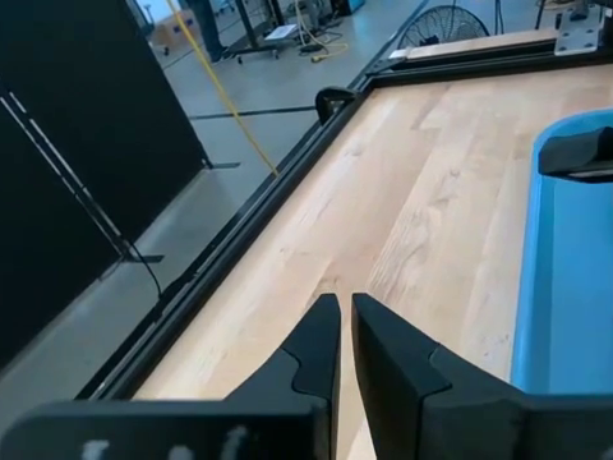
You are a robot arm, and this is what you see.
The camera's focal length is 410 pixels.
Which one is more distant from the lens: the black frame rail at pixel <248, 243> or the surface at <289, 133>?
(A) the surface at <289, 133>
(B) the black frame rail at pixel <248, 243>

(A) the surface at <289, 133>

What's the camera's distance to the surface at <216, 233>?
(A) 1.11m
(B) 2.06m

(B) 2.06m

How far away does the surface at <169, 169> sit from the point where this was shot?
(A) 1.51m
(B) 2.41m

(B) 2.41m

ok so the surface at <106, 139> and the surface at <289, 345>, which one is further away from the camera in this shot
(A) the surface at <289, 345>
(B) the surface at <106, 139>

(B) the surface at <106, 139>

